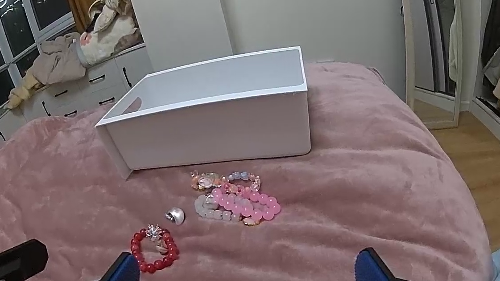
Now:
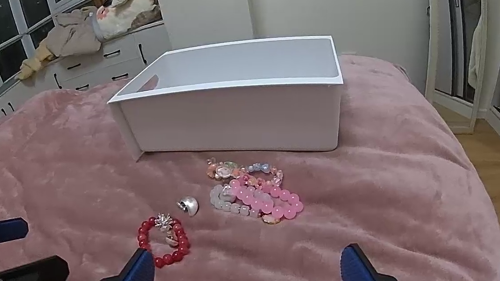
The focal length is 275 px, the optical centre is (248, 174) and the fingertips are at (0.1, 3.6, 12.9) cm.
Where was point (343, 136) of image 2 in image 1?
[316, 140]
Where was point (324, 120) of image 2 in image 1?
[295, 126]
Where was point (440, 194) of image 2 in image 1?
[410, 184]
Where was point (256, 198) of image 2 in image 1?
[236, 204]
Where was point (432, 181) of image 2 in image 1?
[402, 173]
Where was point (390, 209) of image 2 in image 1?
[362, 203]
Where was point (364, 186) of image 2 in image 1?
[336, 184]
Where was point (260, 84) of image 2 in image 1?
[235, 98]
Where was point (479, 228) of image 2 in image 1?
[453, 212]
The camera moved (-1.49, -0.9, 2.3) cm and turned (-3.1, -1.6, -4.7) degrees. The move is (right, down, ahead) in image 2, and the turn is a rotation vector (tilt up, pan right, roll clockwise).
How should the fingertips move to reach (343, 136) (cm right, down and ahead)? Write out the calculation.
Same point in image 1: (316, 140)
Lens distortion: too large to triangulate
Depth: about 33.3 cm
Right of the camera: about 12.1 cm
Down from the camera: about -4.9 cm
Offset = (right, down, depth) - fingertips = (12.1, -4.9, 33.3) - (0.1, 3.6, 12.9) = (12.0, -8.5, 20.4) cm
Between the fingers? no
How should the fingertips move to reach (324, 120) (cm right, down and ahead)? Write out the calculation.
Same point in image 1: (295, 126)
Lens distortion: too large to triangulate
Depth: about 29.2 cm
Right of the camera: about 8.5 cm
Down from the camera: about -6.0 cm
Offset = (right, down, depth) - fingertips = (8.5, -6.0, 29.2) - (0.1, 3.6, 12.9) = (8.4, -9.6, 16.3) cm
Between the fingers? no
